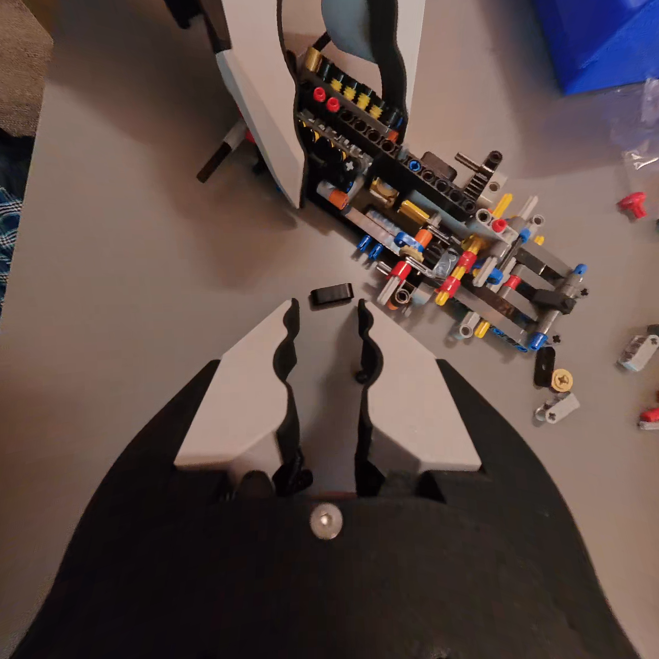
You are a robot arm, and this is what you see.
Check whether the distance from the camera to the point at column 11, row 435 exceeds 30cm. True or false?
false
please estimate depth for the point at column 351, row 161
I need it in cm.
Roughly 13.3cm.
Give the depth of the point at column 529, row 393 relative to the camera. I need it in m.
Maybe 0.159m.
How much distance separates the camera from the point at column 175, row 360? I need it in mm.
149mm from the camera.
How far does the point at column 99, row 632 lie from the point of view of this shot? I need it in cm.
Maybe 3.8cm.
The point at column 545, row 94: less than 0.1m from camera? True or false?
false
